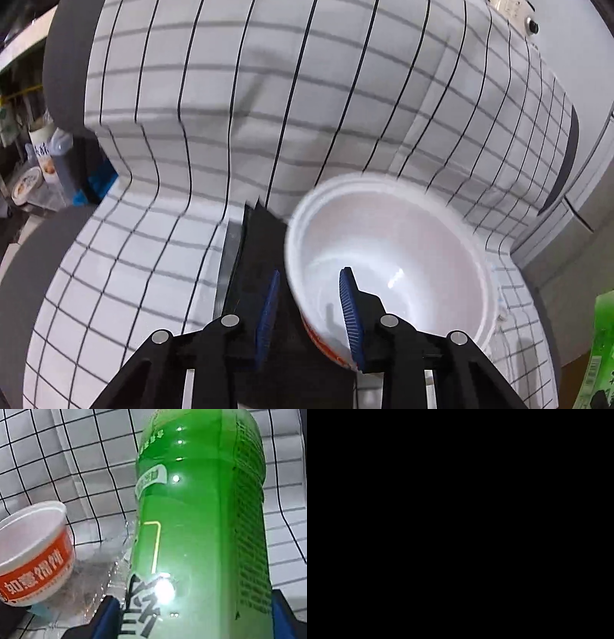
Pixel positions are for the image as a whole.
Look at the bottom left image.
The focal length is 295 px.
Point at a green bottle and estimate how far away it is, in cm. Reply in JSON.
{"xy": [201, 550], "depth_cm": 9.8}
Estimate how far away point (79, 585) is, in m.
0.34
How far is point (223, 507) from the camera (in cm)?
10.7
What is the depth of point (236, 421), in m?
0.13
